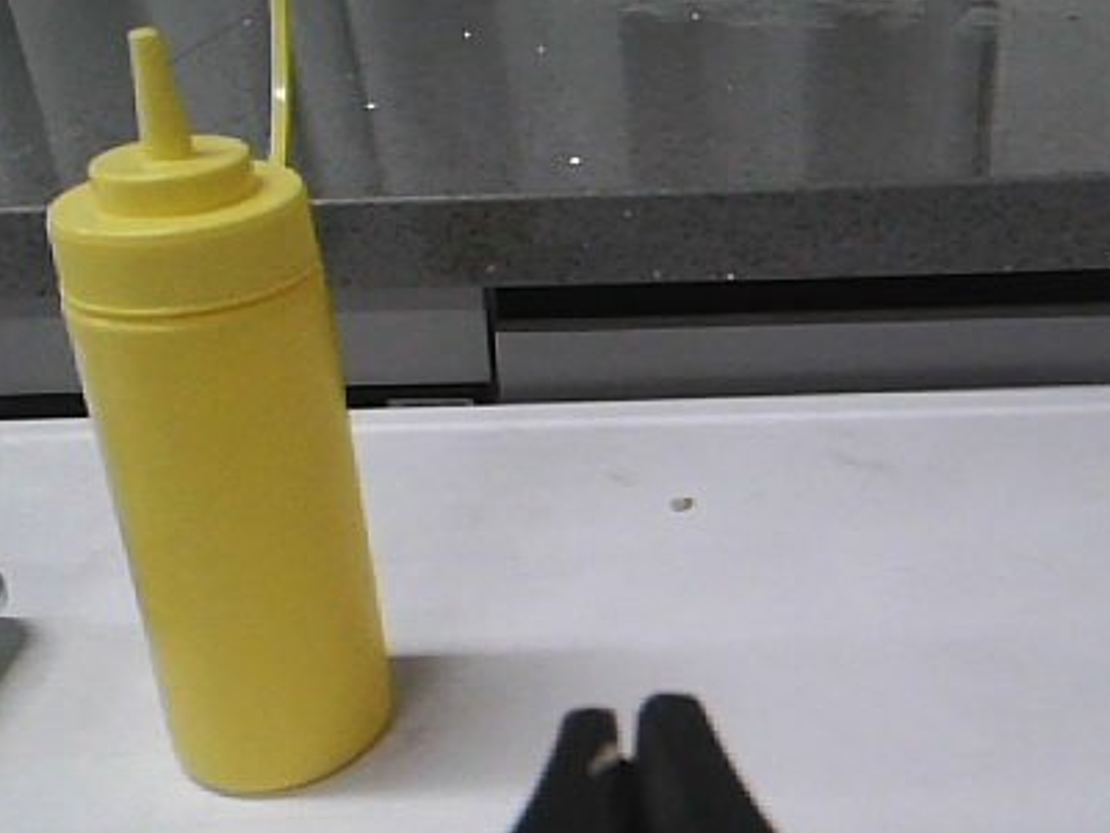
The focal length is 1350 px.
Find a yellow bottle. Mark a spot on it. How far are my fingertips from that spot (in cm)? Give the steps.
Where the fingertips would meet: at (658, 803), depth ≈ 11.7 cm
Yellow bottle: at (186, 255), depth ≈ 30.2 cm
Ahead = object depth - fingertip depth = 30.2 - 11.7 = 18.5 cm
Right of the fingertips ≈ -10.3 cm
Down from the fingertips ≈ -7.2 cm
Straight-line distance = √(ahead² + right² + down²) = √(18.5² + (-10.3)² + (-7.2)²) = 22.4 cm
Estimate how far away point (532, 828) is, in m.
0.091
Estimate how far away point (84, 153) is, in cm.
61.7
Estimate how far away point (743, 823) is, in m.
0.091
